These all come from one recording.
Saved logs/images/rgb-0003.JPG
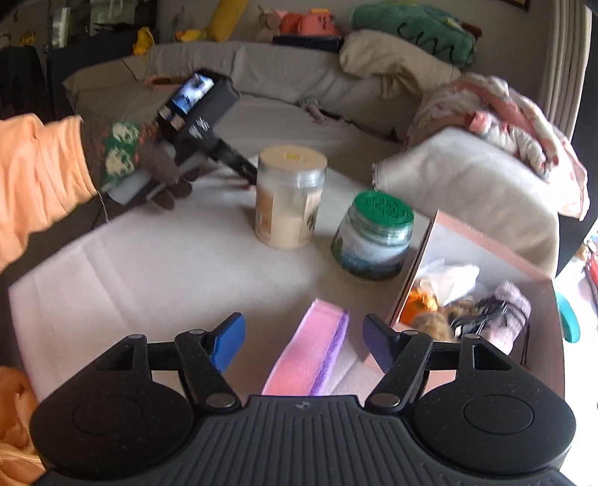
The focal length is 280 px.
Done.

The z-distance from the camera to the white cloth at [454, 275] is 259 mm.
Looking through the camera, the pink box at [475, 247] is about 301 mm away.
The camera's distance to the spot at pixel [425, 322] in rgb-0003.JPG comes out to 199 mm.
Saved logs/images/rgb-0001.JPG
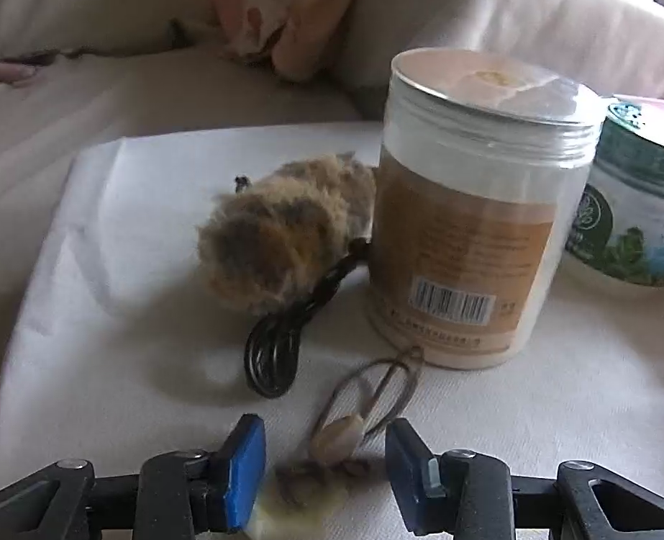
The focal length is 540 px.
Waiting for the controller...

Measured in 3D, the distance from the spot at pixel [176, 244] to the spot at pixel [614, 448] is 205 mm.
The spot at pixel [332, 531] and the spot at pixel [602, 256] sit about 167 mm from each other.
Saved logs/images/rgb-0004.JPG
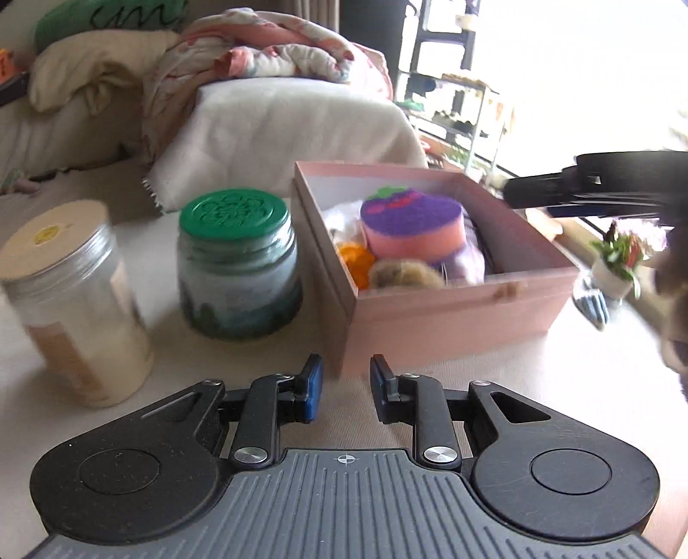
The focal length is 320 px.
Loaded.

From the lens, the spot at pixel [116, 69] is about 494 mm away.
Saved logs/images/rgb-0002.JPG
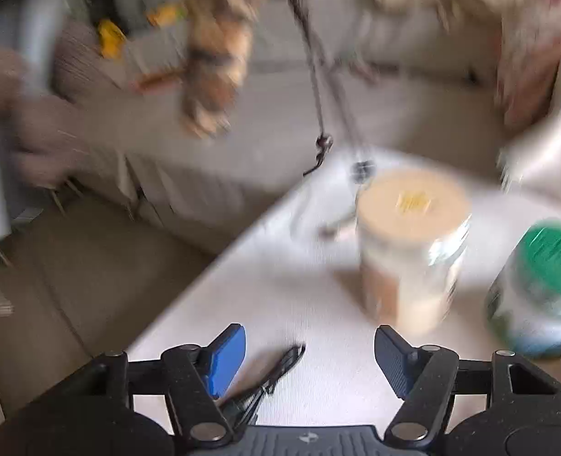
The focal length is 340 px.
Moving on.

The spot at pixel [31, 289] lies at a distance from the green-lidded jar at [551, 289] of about 1790 mm.
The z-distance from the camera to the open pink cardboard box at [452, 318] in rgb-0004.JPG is 178 mm.
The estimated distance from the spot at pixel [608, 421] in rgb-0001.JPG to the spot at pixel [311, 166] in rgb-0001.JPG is 155 mm.
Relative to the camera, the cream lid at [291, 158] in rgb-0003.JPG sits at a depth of 275 mm.
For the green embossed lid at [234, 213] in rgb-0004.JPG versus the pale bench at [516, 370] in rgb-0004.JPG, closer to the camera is the green embossed lid.
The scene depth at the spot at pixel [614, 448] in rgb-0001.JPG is 167 mm.
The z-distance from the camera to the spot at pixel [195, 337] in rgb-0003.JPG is 88 mm.
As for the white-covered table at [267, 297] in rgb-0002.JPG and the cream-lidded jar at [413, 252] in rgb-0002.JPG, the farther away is the white-covered table.
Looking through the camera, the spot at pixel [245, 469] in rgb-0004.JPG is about 57 mm away.
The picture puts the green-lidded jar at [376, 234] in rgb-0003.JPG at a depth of 255 mm.
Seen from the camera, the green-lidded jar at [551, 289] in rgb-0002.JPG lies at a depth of 144 mm.
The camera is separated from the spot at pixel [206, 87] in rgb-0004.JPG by 345 mm.
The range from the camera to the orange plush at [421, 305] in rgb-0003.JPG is 237 mm.
